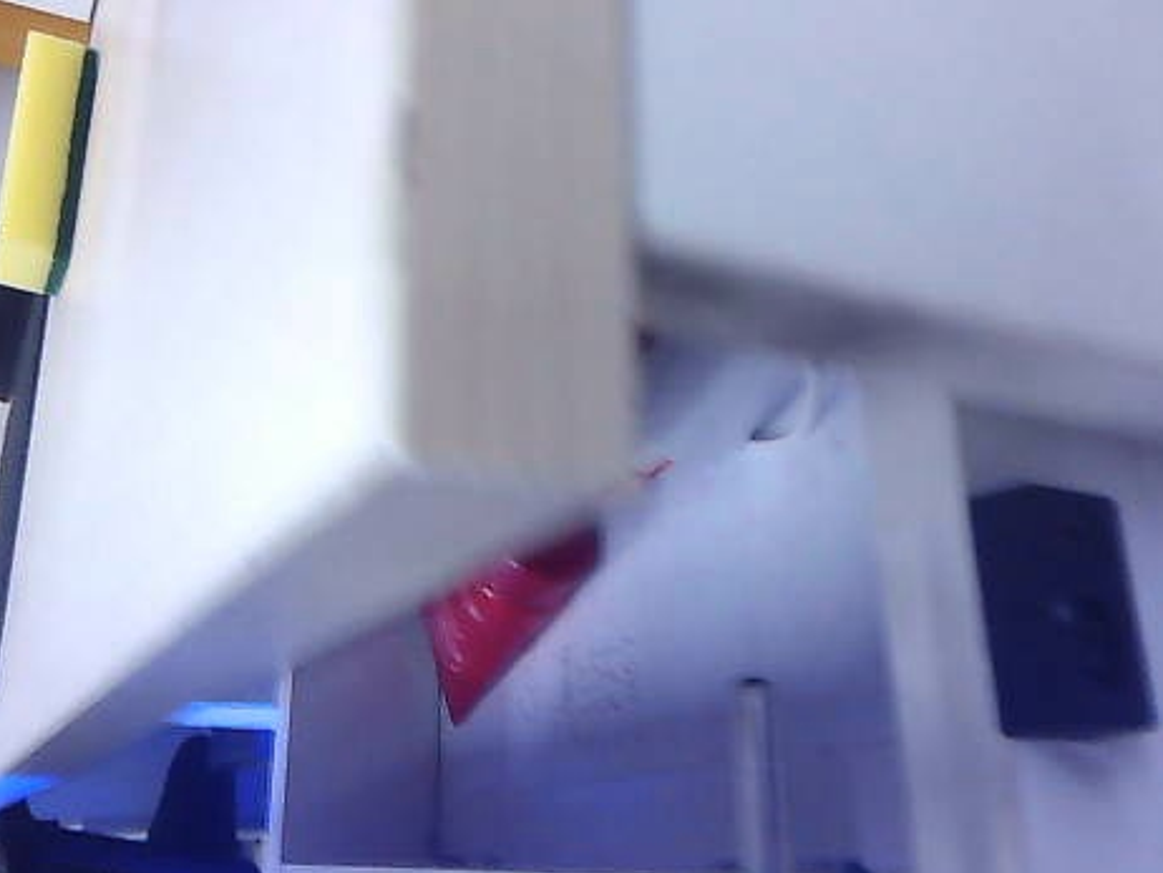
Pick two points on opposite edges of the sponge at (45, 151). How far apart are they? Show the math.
Real span ≈ 11.3 cm
Opposite edges: (25, 288), (63, 39)
Span in pixels = sqrt((63 - 25)^2 + (288 - 39)^2) = 252 px
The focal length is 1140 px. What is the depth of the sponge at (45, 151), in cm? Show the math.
Distance = focal length * real span / span in pixels = 1140 * 11.3 / 252 = 51.1 cm
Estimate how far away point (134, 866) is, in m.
1.543
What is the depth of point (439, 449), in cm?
8.7
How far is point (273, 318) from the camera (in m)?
0.131
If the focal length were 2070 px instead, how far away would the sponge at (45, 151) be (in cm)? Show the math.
Distance = focal length * real span / span in pixels = 2070 * 11.3 / 252 = 92.8 cm
